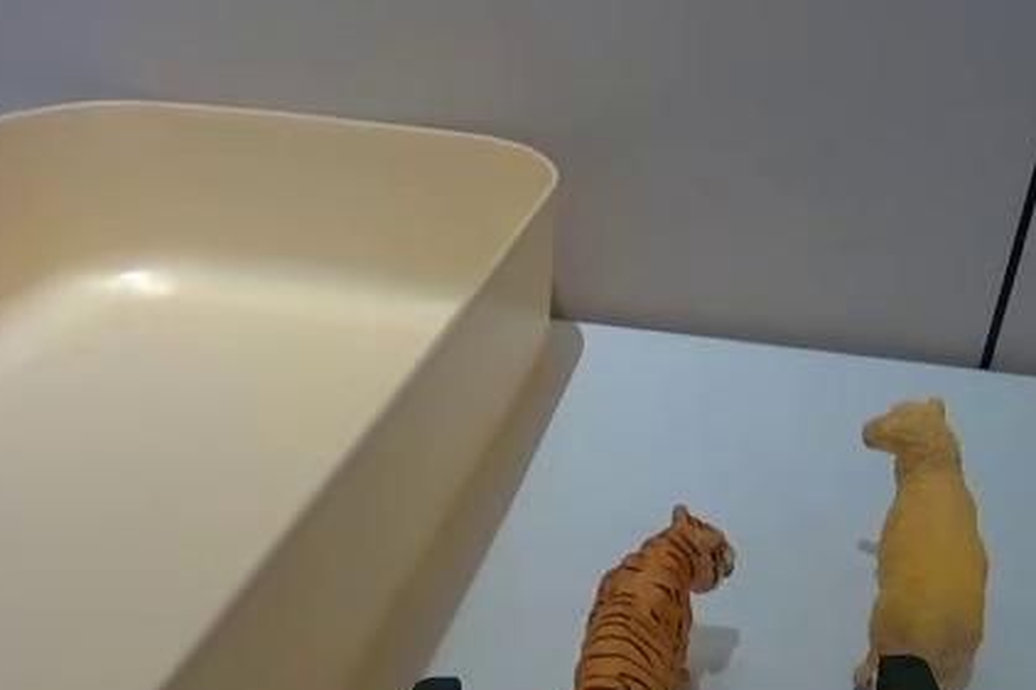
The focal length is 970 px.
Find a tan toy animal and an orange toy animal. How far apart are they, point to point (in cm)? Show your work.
Tan toy animal: pixel (926, 615), depth: about 23.9 cm
Orange toy animal: pixel (632, 674), depth: about 22.1 cm
Gap in the image plane: about 7.3 cm
Depth gap = 23.9 - 22.1 = 1.8 cm
Distance = sqrt(gap in the image plane^2 + depth gap^2) = sqrt(7.3^2 + 1.8^2) = 7.5 cm
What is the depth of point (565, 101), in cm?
39.5
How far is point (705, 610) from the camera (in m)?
0.309
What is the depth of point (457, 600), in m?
0.304
